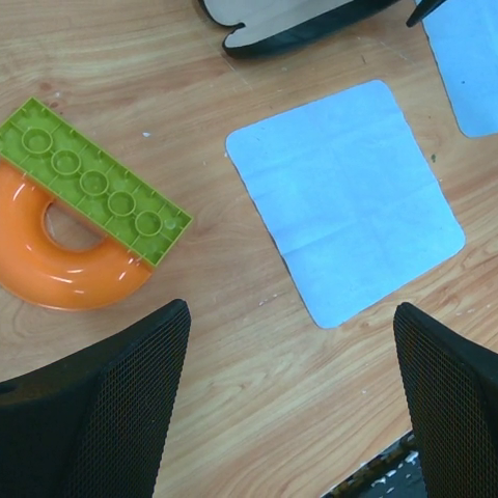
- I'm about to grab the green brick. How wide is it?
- Approx. 32 millimetres.
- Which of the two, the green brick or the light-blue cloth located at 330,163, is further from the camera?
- The light-blue cloth.
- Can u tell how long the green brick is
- Approx. 96 millimetres.
